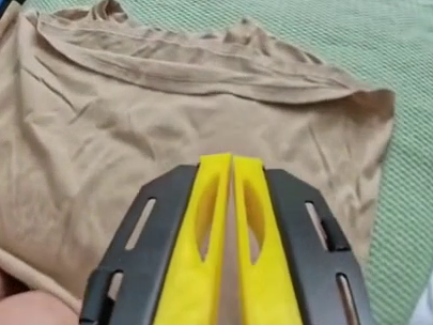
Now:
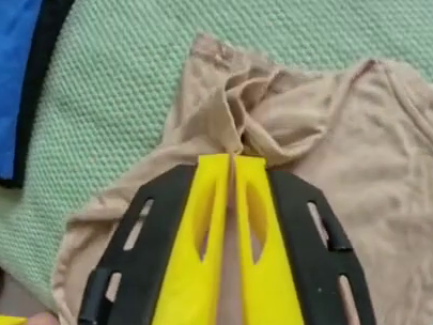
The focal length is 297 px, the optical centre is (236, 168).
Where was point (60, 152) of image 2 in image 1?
out of view
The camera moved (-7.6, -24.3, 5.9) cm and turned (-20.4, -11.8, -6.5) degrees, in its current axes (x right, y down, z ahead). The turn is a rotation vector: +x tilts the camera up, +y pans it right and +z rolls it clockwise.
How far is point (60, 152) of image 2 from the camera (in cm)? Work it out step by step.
Same point in image 1: out of view, so can't triangulate
Estimated depth ~ 24.3 cm
